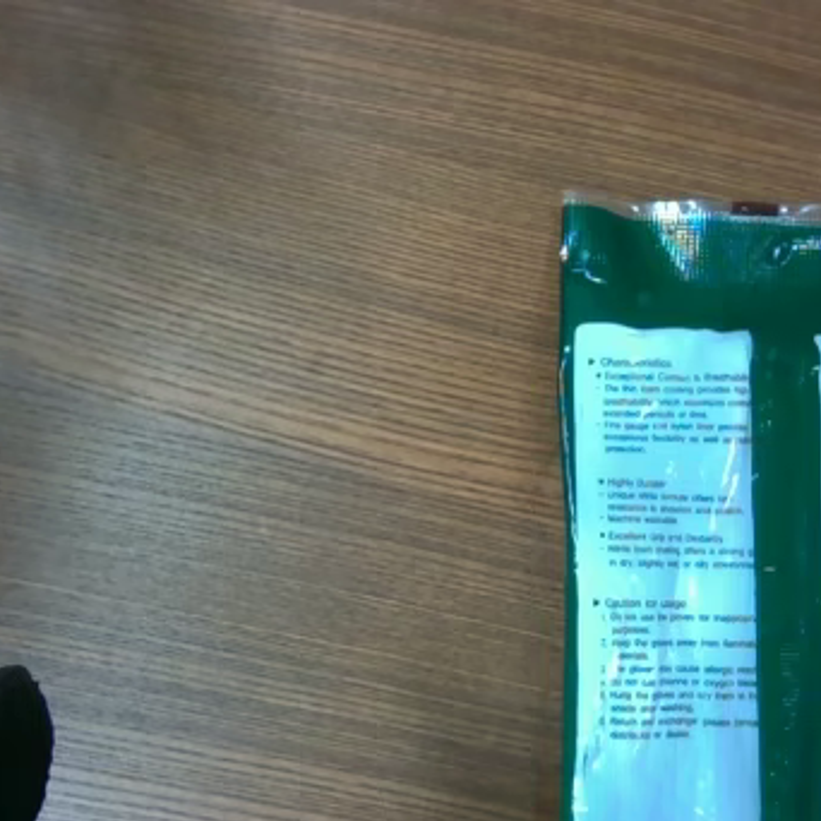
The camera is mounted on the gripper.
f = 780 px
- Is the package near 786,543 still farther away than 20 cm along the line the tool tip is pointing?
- No
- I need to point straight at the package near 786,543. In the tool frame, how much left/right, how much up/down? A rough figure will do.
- Right: 9 cm; down: 5 cm
